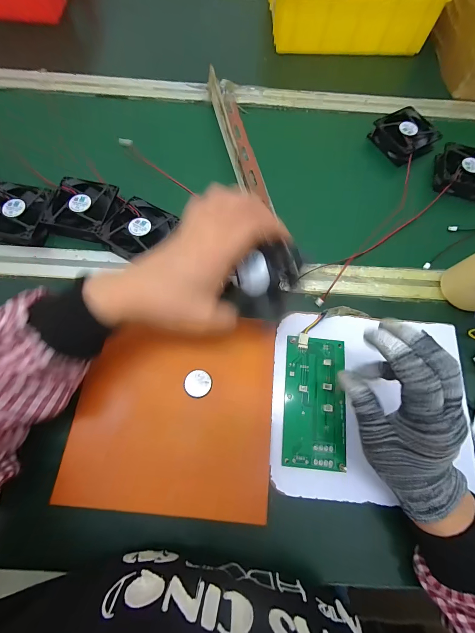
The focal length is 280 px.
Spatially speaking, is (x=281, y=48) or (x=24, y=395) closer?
(x=24, y=395)

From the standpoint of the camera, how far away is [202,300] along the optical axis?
0.737ft

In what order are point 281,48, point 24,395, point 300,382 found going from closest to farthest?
point 24,395 → point 300,382 → point 281,48

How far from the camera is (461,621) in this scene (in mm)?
222

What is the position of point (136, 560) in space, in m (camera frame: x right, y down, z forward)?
(-0.081, 0.195, 0.224)

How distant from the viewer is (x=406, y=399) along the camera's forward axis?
0.668ft

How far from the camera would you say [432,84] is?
0.554 metres

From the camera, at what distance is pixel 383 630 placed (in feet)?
2.254

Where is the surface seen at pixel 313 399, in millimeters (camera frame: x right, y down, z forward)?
(81, 89, 301)

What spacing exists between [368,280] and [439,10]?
50.7cm

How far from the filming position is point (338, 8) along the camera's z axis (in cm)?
47.5

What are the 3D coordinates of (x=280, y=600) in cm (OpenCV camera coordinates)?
(3.3, 21.4, 21.1)

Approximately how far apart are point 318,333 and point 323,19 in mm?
562

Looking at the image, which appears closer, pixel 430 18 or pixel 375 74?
pixel 430 18

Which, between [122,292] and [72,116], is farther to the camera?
[72,116]

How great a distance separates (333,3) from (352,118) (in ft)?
0.641

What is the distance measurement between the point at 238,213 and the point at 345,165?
1.254 ft

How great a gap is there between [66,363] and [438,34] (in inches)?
31.39

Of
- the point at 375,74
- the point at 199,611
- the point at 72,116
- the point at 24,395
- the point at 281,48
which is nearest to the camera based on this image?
the point at 199,611

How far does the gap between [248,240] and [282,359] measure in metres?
0.148

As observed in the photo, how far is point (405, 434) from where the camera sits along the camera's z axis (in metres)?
0.215

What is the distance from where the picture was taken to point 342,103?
49.2 centimetres

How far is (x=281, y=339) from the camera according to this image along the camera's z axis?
0.323 meters
